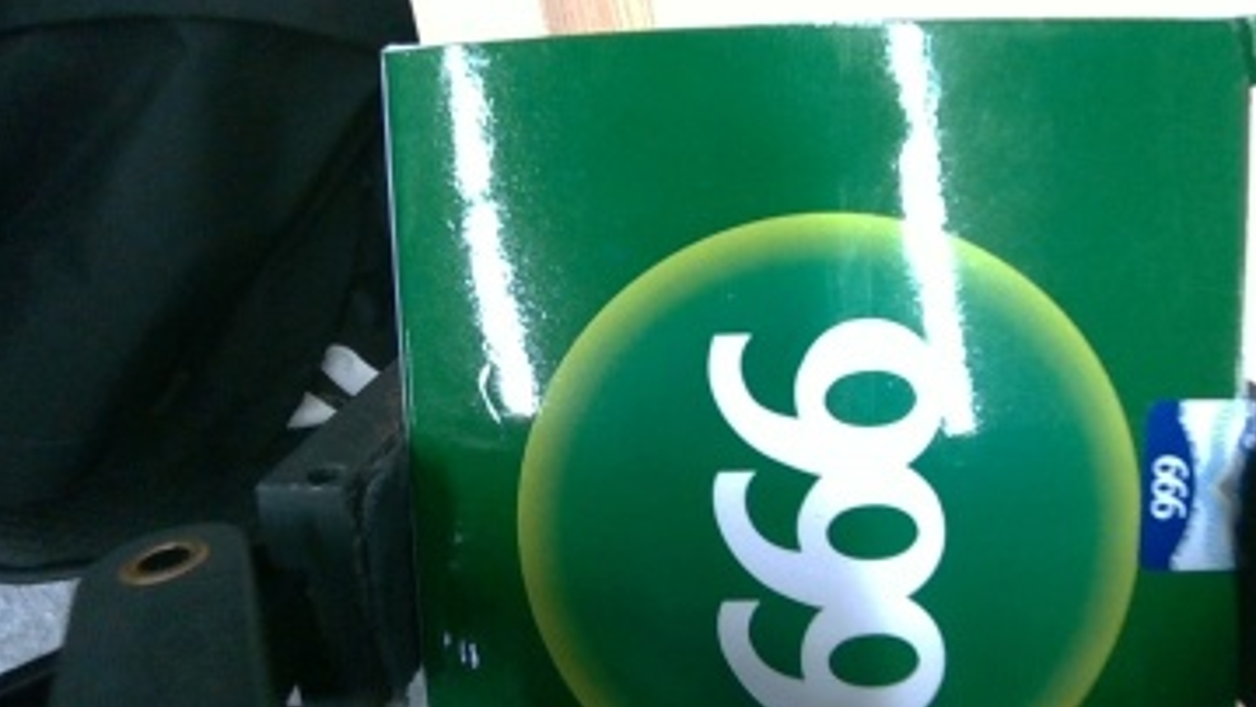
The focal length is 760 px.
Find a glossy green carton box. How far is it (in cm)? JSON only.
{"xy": [823, 264], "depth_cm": 6.7}
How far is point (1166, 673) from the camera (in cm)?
7.2
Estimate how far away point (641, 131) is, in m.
0.067
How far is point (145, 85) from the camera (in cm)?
21.6
